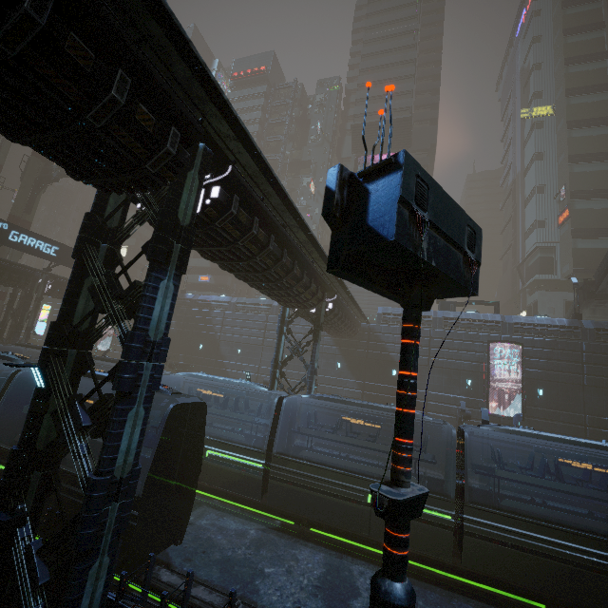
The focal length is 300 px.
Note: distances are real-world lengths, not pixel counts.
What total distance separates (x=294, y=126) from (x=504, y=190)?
48.9 metres

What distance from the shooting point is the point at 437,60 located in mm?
53531

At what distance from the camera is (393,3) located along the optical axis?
170 feet

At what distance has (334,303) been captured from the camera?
22250mm

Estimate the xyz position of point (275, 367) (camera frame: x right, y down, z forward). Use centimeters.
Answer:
(-185, 417, 2008)

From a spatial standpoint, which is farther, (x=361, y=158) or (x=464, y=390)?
(x=361, y=158)

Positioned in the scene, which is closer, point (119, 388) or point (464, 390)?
point (119, 388)

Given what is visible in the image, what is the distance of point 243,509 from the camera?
602 inches

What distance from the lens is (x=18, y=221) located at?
120 feet

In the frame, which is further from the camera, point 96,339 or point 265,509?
point 265,509

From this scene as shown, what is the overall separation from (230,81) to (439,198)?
75.2m

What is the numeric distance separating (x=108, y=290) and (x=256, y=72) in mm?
68956

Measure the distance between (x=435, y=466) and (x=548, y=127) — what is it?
57419 millimetres

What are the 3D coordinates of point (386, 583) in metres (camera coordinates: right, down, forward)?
(1.03, 3.50, 3.81)

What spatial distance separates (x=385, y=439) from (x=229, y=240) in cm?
1236

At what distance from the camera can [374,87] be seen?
162ft

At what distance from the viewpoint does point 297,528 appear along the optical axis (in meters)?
14.3

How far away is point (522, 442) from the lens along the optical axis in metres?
25.7

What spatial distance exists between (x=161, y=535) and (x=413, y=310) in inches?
430

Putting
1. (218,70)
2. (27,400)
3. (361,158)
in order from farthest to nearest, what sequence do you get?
(218,70) → (361,158) → (27,400)

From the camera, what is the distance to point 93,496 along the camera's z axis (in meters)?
6.05

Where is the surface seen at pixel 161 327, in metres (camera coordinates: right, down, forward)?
(-3.45, 0.57, 7.38)

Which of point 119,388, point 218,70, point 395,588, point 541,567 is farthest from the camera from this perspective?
point 218,70
